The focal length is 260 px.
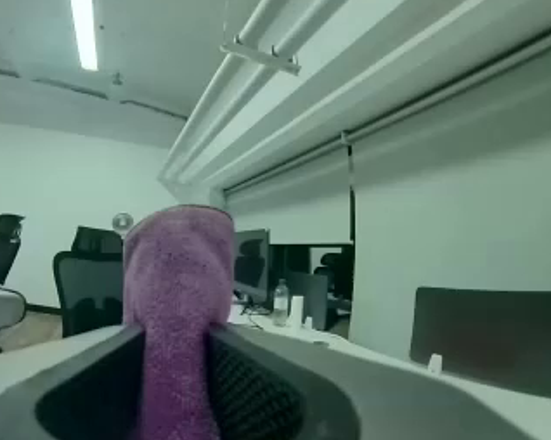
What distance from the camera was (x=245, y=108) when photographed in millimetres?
1982

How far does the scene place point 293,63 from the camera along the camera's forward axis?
1241 mm

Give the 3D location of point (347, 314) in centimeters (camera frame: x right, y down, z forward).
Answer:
(42.5, 53.4, 154.5)

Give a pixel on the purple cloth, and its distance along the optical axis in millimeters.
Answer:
(179, 383), 97 millimeters

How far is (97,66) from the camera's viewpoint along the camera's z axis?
1962 millimetres

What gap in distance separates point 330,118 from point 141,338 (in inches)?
57.24

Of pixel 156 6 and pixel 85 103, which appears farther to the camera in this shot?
pixel 85 103

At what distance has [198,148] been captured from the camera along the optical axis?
2.301 meters

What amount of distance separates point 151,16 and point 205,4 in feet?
1.886

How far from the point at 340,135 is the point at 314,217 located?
521 millimetres

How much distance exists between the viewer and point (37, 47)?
1871 mm

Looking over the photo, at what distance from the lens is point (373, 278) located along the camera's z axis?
1.323 meters

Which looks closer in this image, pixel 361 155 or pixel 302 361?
pixel 302 361

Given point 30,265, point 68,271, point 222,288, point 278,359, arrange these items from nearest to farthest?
point 278,359
point 222,288
point 68,271
point 30,265

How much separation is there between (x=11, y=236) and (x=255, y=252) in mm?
1634

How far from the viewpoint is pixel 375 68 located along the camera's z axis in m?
1.120

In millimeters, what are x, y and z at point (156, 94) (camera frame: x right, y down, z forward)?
(-1612, -1823, 3208)

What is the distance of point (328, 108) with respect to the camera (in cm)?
138.1
